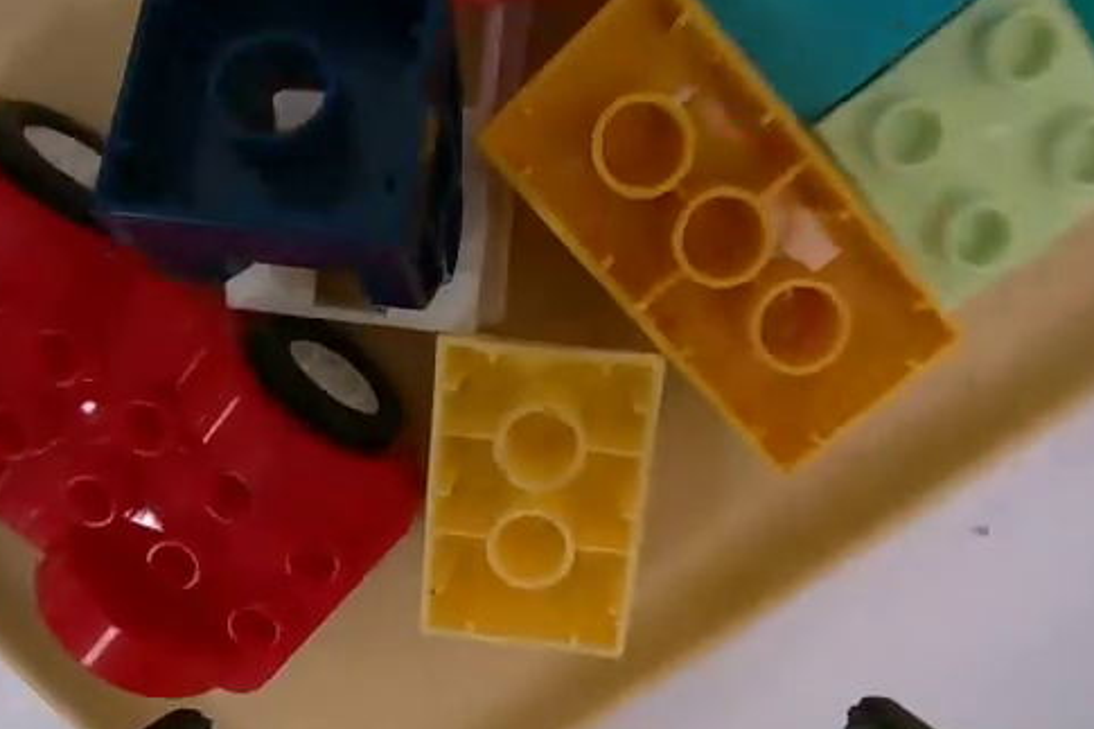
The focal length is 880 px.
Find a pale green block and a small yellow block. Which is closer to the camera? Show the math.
Pale green block: at (1016, 102), depth ≈ 10.9 cm
Small yellow block: at (540, 493), depth ≈ 13.2 cm
Compare the depths: 10.9 < 13.2
Answer: pale green block
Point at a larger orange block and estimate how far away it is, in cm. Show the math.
Location: (731, 181)
Opposite edges: (564, 48), (874, 403)
Apparent size = sqrt((874 - 564)^2 + (403 - 48)^2) = 471 px
Real size ≈ 6.3 cm
Depth = focal length * real size / apparent size = 880 * 6.3 / 471 = 11.8 cm
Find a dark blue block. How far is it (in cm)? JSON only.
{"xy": [190, 222], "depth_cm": 9.3}
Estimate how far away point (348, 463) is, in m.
0.131
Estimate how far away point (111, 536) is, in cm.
13.5
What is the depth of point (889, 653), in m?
0.160
